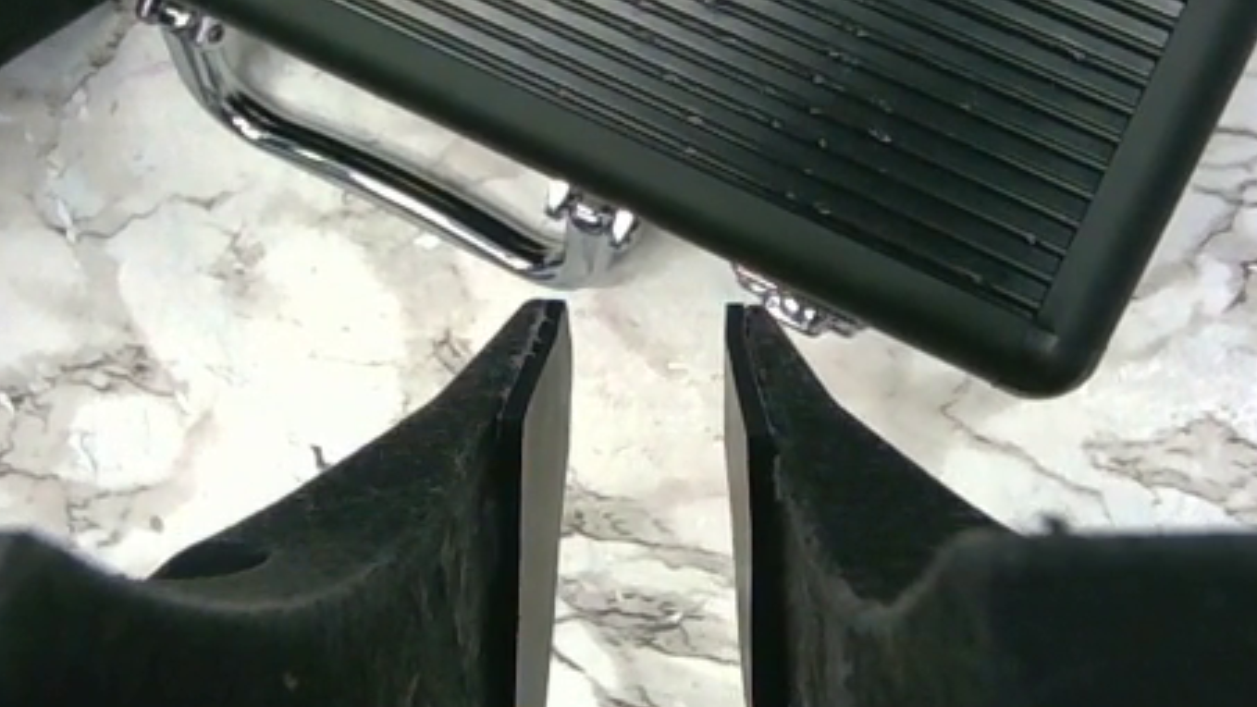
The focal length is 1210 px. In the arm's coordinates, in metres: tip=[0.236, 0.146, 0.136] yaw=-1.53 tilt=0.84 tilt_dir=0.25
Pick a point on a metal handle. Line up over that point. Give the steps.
Metal handle: at (561, 262)
Going straight down, the gripper lands at: (748, 268)
Gap right in the picture ≈ -0.052 m
Gap up in the picture ≈ -0.006 m
Picture right, in the arm's axes = (cos(yaw), sin(yaw)) = (cos(-1.53), sin(-1.53)) = (0.041, -0.999)
Picture up, in the arm's axes = (-sin(yaw), cos(yaw)) = (0.999, 0.041)
Move = gap right × picture right + gap up × picture up = -0.052 × (0.041, -0.999) + (-0.006) × (0.999, 0.041) = (-0.008, 0.052) m
New position = tip + move = (0.236, 0.146) + (-0.008, 0.052) = (0.228, 0.198) m
Distance to move = √((-0.008)² + 0.052²) = 0.053 m
Lined up before moving (within 0.02 m)? 0.053 ≥ 0.02, so no
